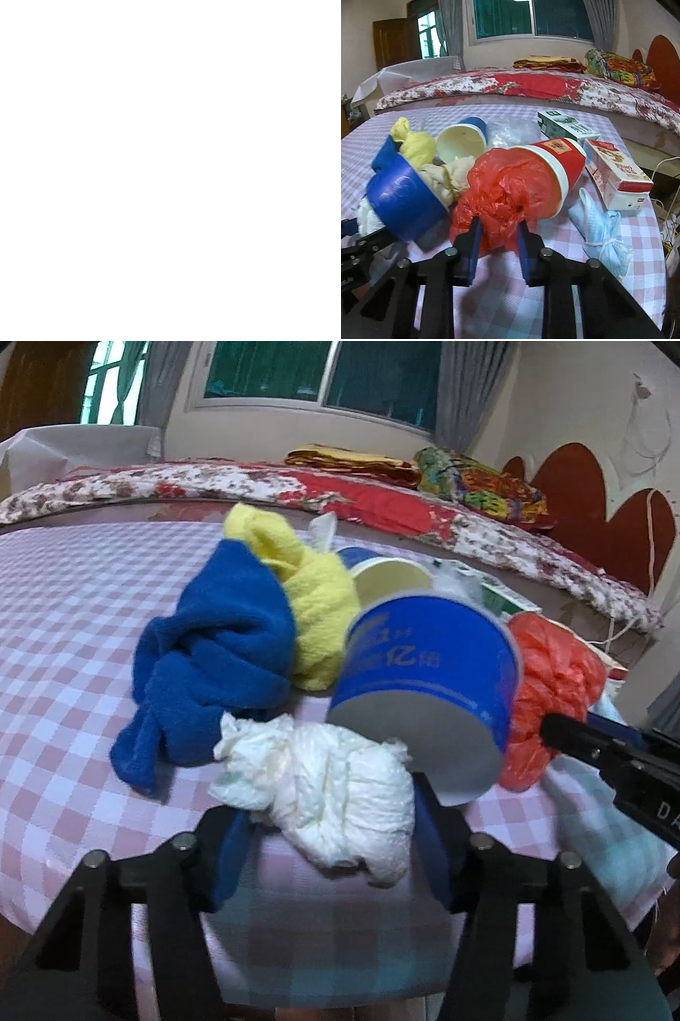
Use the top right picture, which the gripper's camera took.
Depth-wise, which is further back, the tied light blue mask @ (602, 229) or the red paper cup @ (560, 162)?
the red paper cup
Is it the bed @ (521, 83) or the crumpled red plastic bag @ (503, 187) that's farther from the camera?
the bed
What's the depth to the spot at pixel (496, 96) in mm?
about 506 millimetres
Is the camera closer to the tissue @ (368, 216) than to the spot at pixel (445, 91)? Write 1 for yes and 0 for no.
1
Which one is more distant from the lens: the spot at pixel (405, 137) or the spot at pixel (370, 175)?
the spot at pixel (370, 175)
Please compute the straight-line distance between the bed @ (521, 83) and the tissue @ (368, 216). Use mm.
about 533 millimetres
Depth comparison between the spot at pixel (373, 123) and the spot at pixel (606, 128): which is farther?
the spot at pixel (373, 123)
